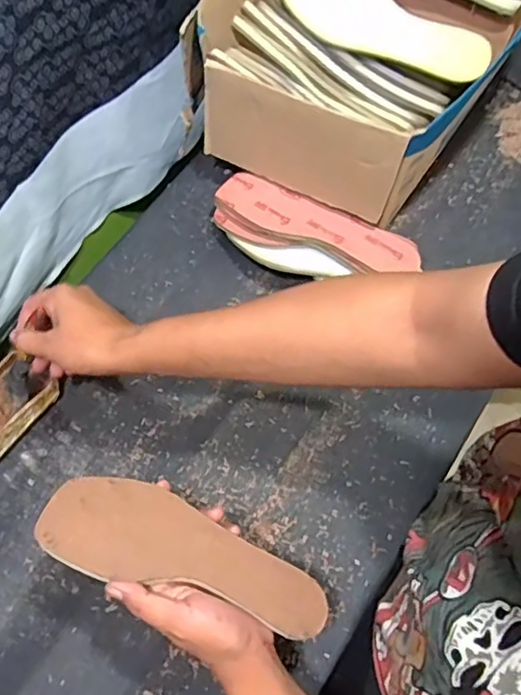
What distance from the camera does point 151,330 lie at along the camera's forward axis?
0.496 metres

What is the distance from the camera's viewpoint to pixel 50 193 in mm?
858

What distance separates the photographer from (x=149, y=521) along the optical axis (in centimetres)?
47.6

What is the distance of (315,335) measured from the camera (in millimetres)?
447

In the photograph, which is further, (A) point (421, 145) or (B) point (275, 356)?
(A) point (421, 145)

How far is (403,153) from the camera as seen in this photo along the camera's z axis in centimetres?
60.7

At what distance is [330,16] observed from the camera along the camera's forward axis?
640mm

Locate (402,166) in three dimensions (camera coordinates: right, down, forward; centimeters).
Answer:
(14.6, -19.1, 64.1)

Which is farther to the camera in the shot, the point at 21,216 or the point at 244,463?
the point at 21,216

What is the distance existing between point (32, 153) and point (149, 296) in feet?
0.928

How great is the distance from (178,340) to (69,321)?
0.106 metres

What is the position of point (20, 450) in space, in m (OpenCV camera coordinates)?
(-0.263, 0.112, 0.607)

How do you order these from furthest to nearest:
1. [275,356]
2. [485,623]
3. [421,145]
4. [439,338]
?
[421,145] → [275,356] → [439,338] → [485,623]

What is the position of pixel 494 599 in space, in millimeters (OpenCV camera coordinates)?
(126, 139, 336)

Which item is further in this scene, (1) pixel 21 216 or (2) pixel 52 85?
(1) pixel 21 216

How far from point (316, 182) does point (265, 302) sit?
9.85 inches

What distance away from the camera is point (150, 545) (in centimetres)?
46.6

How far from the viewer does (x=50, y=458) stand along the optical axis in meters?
0.616

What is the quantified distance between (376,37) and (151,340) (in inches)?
16.62

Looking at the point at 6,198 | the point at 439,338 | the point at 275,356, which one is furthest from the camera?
the point at 6,198

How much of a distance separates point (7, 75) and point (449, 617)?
0.707 m

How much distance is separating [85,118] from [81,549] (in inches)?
25.17

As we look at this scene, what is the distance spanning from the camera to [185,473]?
2.013ft
